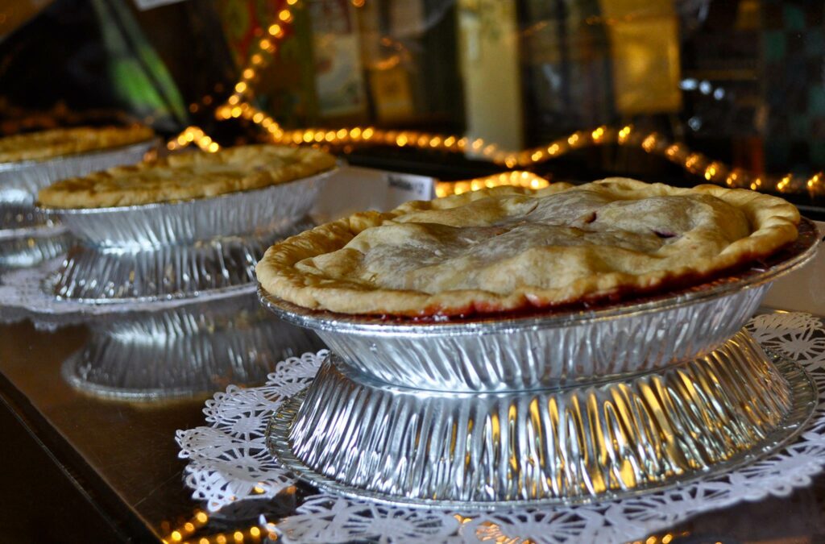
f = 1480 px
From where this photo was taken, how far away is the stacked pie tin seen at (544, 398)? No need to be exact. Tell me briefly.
Roughly 25 inches.
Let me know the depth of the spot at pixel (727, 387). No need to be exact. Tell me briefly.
26 inches, roughly.
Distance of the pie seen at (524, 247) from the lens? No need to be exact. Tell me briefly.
Roughly 27 inches from the viewpoint.
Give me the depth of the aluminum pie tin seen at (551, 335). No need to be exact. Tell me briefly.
Looks like 24 inches.
